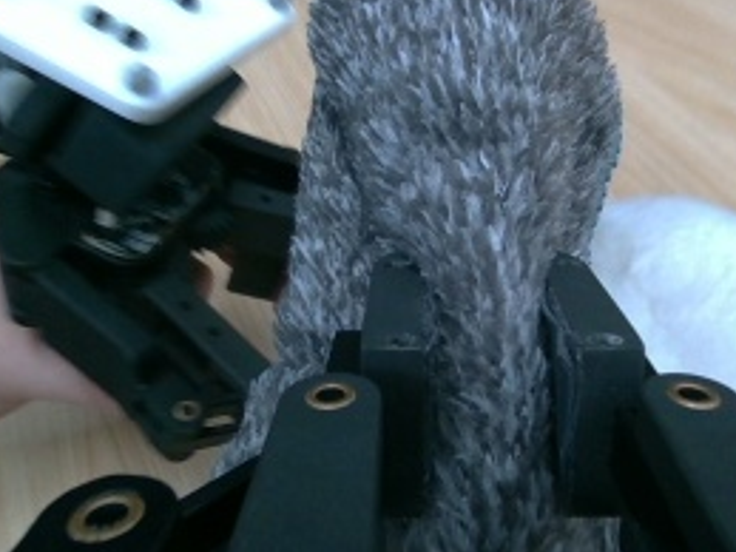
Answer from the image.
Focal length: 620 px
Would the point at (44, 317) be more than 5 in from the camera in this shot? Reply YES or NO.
YES

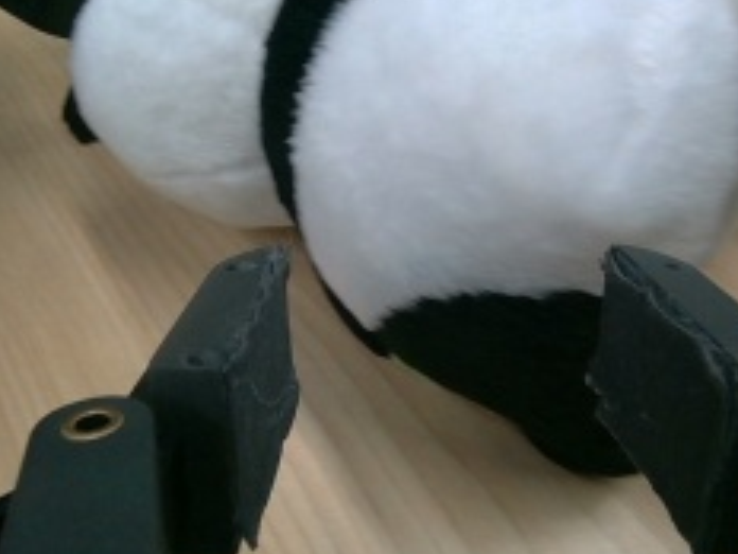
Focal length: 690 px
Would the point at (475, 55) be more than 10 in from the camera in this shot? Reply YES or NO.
NO

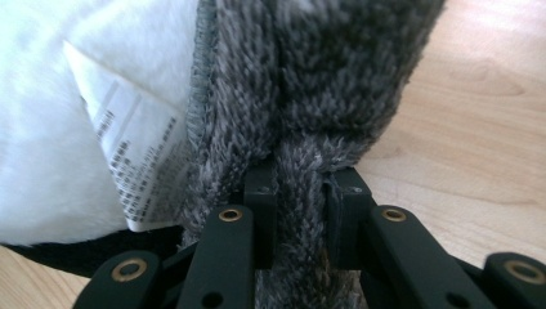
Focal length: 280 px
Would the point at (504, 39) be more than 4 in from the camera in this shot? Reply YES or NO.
YES

